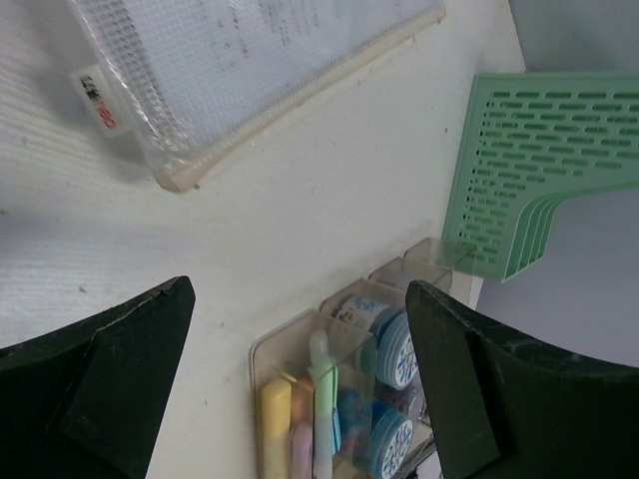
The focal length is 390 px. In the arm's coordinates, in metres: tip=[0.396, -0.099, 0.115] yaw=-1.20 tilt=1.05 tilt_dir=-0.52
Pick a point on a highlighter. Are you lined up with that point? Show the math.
Highlighter: at (276, 393)
Spot straight below the gripper: (155, 241)
Offset right in the picture ≈ 0.071 m
Offset up in the picture ≈ -0.133 m
Picture right, in the arm's axes = (cos(yaw), sin(yaw)) = (cos(-1.20), sin(-1.20)) = (0.362, -0.932)
Picture up, in the arm's axes = (-sin(yaw), cos(yaw)) = (0.932, 0.362)
Move = offset right × picture right + offset up × picture up = 0.071 × (0.362, -0.932) + (-0.133) × (0.932, 0.362) = (-0.098, -0.114) m
New position = tip + move = (0.396, -0.099) + (-0.098, -0.114) = (0.298, -0.213) m
Length of the move = √((-0.098)² + (-0.114)²) = 0.150 m
Lined up (within 0.02 m)? 0.150 ≥ 0.02, so no
